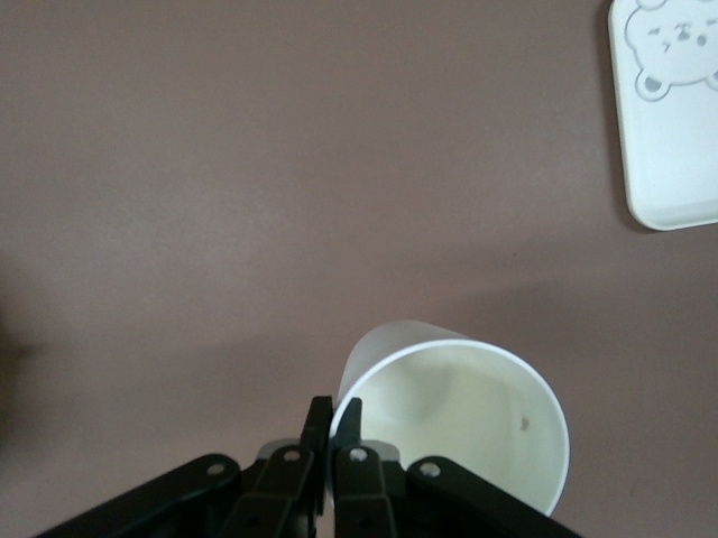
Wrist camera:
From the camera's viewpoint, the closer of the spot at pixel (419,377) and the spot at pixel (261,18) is the spot at pixel (419,377).
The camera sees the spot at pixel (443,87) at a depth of thirty-nine centimetres.
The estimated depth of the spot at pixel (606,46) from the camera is thirty-nine centimetres.
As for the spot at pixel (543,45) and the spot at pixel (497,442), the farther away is the spot at pixel (543,45).
